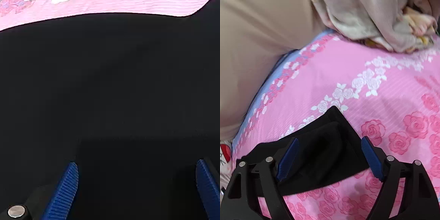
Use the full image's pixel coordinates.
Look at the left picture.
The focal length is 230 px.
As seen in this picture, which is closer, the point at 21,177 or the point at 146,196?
the point at 146,196

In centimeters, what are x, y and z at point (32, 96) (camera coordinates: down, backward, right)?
(-1.0, -17.1, -5.8)

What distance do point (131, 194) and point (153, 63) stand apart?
8.7 centimetres

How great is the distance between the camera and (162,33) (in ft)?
0.557

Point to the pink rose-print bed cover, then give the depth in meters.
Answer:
(98, 2), 0.274 meters

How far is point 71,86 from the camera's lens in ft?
0.545

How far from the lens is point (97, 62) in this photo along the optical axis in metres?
0.170

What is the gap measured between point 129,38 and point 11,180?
0.134 meters

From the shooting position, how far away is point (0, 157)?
15.4cm

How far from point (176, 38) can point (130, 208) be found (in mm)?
121

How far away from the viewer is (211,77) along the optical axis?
5.57 inches

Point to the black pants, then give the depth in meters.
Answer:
[137,86], 0.153 meters

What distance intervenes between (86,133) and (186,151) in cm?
6.1

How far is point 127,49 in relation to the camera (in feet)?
0.554

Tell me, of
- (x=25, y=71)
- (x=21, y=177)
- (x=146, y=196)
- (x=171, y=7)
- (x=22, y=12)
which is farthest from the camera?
(x=22, y=12)

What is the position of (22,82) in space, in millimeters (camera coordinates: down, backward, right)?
(-22, -182, -71)

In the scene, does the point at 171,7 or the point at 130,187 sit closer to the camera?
the point at 130,187

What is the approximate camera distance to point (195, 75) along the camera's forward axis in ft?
0.476

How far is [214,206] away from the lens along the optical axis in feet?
0.267
